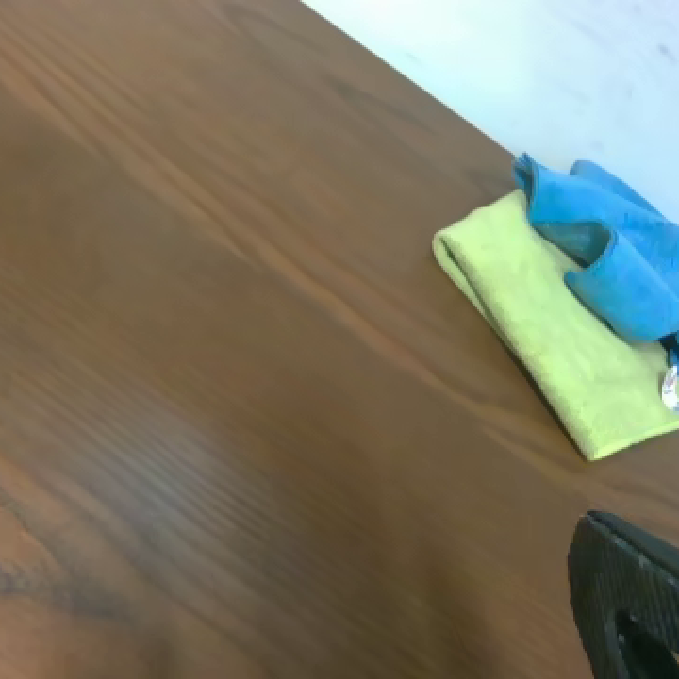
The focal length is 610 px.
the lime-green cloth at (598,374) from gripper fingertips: 35.9 centimetres
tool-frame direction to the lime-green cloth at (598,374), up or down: down
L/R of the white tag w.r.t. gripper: right
